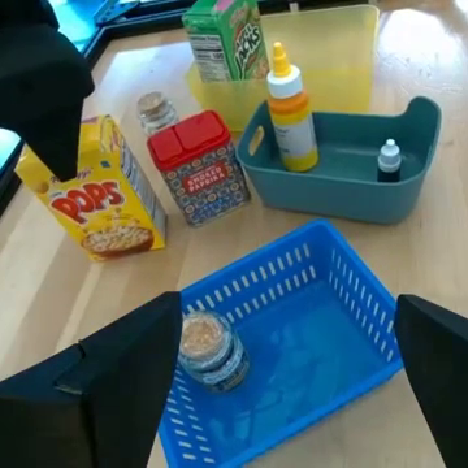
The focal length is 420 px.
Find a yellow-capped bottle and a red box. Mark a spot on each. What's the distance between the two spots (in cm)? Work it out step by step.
Yellow-capped bottle: at (291, 111), depth ≈ 34.7 cm
Red box: at (199, 164), depth ≈ 34.4 cm
Gap across the image ≈ 8.8 cm
Depth gap = 34.7 − 34.4 = 0.3 cm
Total distance = √(gap across the image² + depth gap²) = √(8.8² + 0.3²) = 8.8 cm
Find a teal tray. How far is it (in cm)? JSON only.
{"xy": [350, 169], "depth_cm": 38.7}
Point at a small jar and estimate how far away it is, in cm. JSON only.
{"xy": [151, 109], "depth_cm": 42.6}
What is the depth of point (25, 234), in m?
0.44
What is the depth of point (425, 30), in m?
0.50
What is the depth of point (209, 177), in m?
0.36
